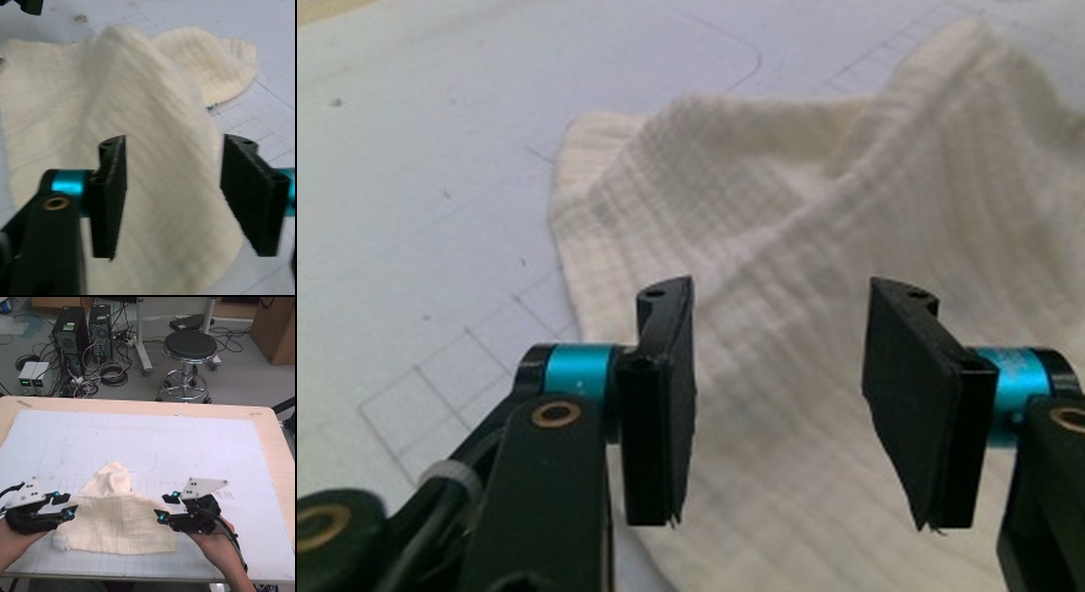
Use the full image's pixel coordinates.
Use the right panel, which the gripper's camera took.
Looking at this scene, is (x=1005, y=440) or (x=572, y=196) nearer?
(x=1005, y=440)

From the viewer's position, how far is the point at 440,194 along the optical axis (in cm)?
24.4

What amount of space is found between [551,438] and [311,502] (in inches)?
0.96

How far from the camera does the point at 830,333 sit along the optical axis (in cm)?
18.5

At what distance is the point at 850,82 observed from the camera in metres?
0.293

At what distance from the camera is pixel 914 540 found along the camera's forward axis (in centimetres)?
14.9

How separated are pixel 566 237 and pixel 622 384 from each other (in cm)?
16.0

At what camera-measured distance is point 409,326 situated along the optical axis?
201 millimetres

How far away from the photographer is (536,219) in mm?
233

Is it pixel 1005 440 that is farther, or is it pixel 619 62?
pixel 619 62

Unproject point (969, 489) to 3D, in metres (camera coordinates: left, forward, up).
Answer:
(-0.037, 0.071, -0.026)

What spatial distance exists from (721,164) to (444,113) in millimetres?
149

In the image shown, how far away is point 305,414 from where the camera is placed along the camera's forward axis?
0.593 feet

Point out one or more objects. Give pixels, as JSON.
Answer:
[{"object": "cloth", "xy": [899, 209]}]

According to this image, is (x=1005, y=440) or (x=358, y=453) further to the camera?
(x=358, y=453)

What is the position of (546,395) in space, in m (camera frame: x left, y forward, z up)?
(0.019, 0.076, -0.013)

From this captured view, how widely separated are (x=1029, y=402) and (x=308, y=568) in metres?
0.081

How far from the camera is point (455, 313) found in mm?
204
